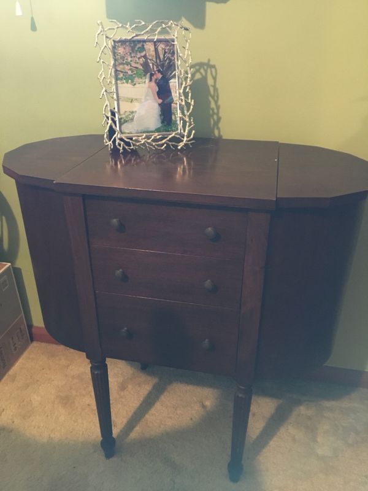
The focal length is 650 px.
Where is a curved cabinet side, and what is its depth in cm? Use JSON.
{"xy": [52, 263], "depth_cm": 129.0}
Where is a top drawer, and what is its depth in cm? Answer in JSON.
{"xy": [166, 228], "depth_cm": 116.9}
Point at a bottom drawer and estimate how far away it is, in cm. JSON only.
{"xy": [168, 333], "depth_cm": 126.5}
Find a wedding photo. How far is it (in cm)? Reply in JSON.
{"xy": [146, 86], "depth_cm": 131.9}
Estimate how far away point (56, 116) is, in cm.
152.4
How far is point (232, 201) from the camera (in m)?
1.10
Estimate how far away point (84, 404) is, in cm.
159.5
